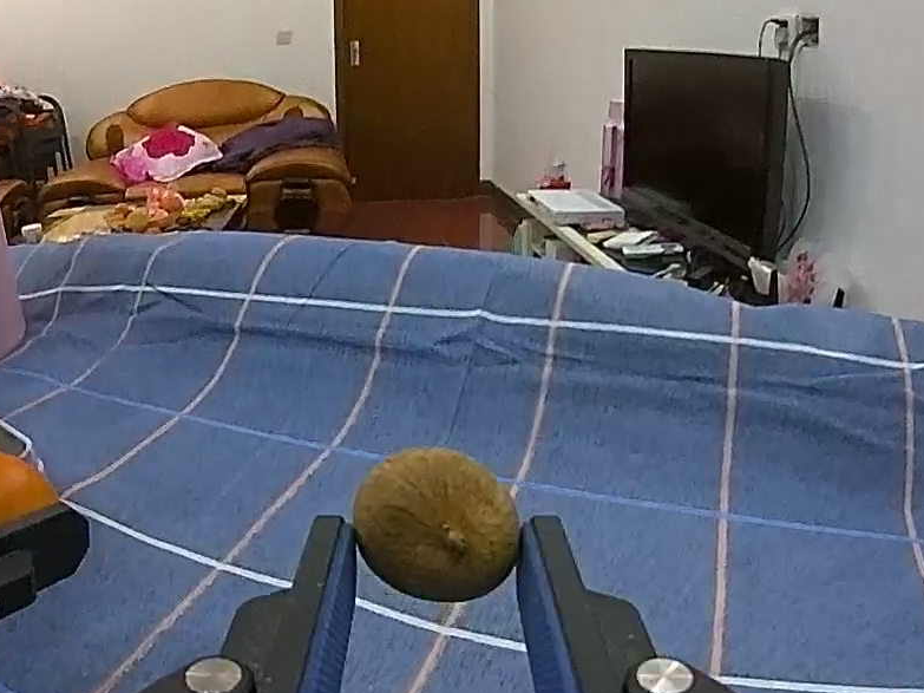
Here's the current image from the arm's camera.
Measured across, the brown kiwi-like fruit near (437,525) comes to 27mm.
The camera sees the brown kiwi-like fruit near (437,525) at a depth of 113mm.
